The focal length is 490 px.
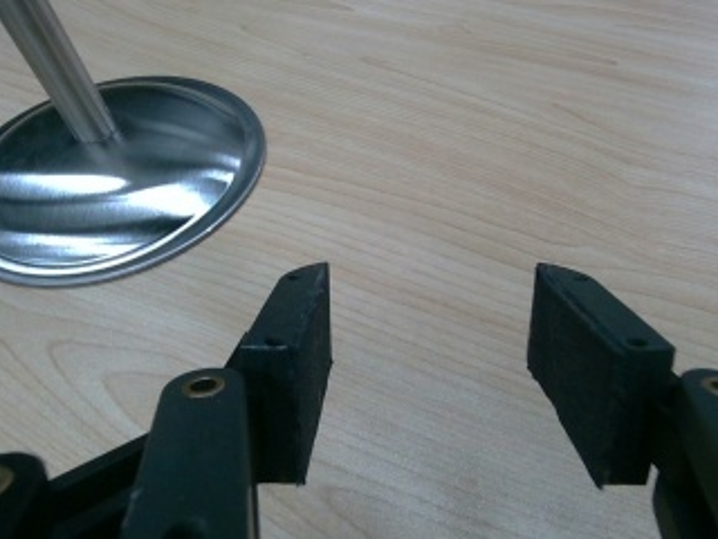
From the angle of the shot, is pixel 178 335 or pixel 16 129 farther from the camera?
pixel 16 129

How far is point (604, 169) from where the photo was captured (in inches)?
8.88

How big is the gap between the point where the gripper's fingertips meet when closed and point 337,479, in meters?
0.072

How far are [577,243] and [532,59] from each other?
142mm

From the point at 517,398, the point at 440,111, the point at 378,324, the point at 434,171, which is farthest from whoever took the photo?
the point at 440,111

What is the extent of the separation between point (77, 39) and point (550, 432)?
356 millimetres

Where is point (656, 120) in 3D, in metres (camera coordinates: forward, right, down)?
(0.245, 0.156, -0.079)

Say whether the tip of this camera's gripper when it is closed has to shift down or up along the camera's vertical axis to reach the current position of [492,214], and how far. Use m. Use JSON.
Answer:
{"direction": "up", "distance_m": 0.033}

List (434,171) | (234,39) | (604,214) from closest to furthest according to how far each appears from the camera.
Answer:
(604,214) → (434,171) → (234,39)

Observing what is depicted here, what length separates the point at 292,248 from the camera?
20.8cm

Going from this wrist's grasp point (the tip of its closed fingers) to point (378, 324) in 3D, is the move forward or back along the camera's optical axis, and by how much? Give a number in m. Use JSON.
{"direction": "forward", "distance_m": 0.071}

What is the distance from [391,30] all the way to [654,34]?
16.6 cm

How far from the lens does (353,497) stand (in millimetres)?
148

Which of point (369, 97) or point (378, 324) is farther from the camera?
point (369, 97)

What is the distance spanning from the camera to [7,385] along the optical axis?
178 millimetres

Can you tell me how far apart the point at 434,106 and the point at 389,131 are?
3.2 cm

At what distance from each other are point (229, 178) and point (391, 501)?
0.156m

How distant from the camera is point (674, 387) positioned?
0.067 m

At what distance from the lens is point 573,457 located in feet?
0.491

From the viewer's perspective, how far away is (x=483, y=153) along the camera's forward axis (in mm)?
237

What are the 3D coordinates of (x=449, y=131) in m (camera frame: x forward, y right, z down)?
(0.248, 0.047, -0.071)

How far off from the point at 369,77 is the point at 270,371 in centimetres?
24.3

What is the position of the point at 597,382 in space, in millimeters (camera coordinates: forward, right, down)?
(74, 38, 18)

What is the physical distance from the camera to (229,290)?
0.197 meters

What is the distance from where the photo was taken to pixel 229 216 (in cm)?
22.1

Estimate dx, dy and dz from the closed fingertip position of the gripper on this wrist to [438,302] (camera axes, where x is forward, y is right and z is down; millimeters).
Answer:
(76, 15, 4)

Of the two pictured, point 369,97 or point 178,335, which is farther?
point 369,97
